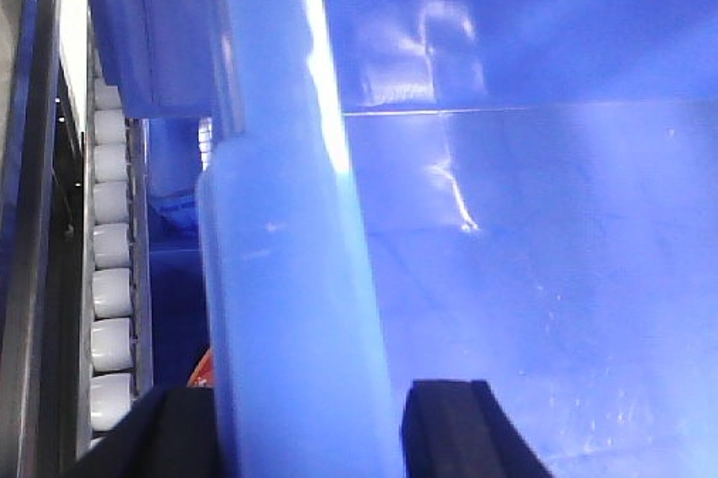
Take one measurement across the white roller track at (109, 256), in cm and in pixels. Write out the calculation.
True size ≈ 2.5 cm
Edges: (92, 256), (131, 256)
Size in pixels = 131 − 92 = 39 px
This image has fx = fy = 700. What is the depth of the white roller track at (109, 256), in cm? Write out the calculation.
Distance = focal length × true size ÷ size in pixels = 700 × 2.5 ÷ 39 = 44.9 cm
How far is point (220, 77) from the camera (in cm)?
11.6
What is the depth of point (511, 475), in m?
0.08
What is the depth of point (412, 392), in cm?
9.9
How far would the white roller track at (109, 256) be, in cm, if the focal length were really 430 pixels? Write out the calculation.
Distance = focal length × true size ÷ size in pixels = 430 × 2.5 ÷ 39 = 27.6 cm
